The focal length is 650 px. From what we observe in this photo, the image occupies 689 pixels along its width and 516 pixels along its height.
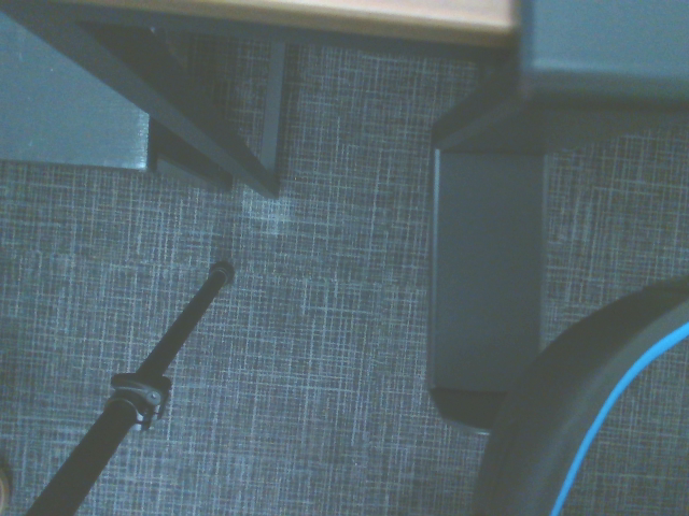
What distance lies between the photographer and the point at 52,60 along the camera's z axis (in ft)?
1.40

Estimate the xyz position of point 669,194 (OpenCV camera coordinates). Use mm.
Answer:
(473, -96, 960)

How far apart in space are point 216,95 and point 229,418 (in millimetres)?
452

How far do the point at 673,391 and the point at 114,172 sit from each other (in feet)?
2.84

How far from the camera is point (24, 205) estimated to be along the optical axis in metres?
0.91

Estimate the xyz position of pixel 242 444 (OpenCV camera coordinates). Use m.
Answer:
(-0.144, 0.262, 0.928)

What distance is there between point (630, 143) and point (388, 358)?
0.47 meters

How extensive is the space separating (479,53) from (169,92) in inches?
6.14

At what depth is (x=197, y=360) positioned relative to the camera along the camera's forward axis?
0.92 m

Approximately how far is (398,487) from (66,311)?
53.3cm

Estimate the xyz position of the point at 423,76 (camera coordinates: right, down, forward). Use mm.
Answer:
(110, -254, 905)

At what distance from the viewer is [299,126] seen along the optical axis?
0.90m

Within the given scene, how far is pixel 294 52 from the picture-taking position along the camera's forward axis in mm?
893

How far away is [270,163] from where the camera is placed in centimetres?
85.6

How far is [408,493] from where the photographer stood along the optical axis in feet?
3.10

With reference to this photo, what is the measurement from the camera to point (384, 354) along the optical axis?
3.046 ft

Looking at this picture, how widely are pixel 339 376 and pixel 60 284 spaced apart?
1.346 feet

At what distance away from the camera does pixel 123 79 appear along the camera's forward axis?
8.95 inches

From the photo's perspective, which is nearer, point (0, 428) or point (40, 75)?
point (40, 75)
